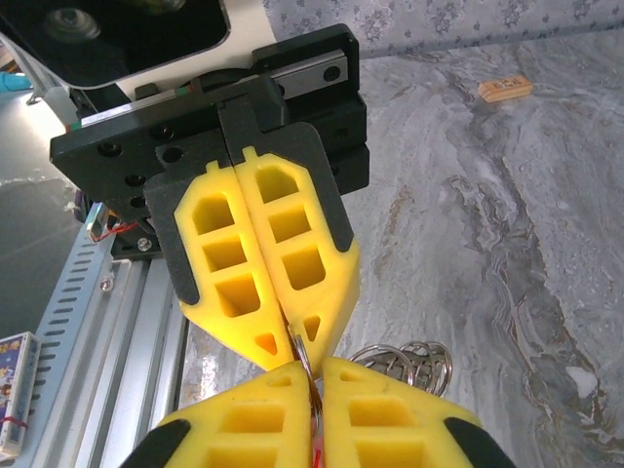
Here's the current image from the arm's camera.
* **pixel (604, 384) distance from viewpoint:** 10.4 inches
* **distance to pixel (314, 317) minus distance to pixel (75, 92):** -8.0 inches
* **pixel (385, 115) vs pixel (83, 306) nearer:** pixel (83, 306)
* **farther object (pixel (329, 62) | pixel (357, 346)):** pixel (357, 346)
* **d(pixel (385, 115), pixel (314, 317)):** 17.6 inches
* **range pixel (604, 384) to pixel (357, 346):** 6.8 inches
